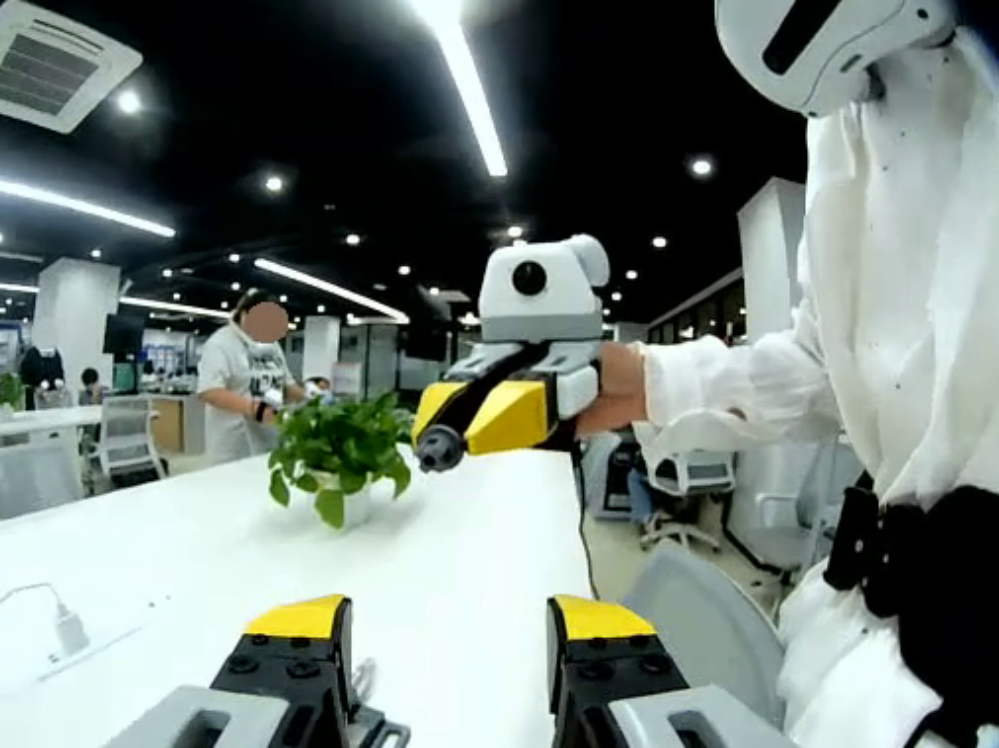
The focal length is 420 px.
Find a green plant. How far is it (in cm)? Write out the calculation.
Pixel: (340, 445)
Endpoints: (271, 468), (401, 457)
Size in the image = √((401 - 271)² + (468 - 457)²) = 130 px
Physical size ≈ 27.8 cm
Distance from the camera = focal length × physical size / size in the image = 420 × 27.8 / 130 = 89.8 cm
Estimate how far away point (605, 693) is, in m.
0.064
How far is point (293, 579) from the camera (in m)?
0.622
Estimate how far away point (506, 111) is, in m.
2.169
